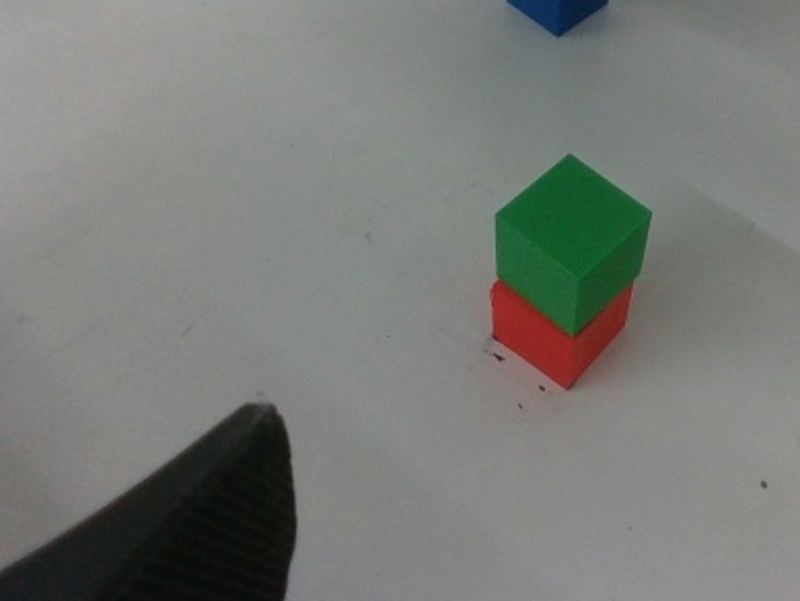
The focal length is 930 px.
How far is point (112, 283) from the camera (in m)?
0.494
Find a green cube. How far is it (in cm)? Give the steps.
Pixel: (572, 227)
Edges: (524, 296), (614, 188)
Size in the image = √((614 - 524)² + (296 - 188)²) = 141 px
Real size ≈ 6.4 cm
Distance from the camera = focal length × real size / size in the image = 930 × 6.4 / 141 = 42.2 cm
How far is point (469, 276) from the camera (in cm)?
50.6
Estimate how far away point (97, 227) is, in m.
0.514
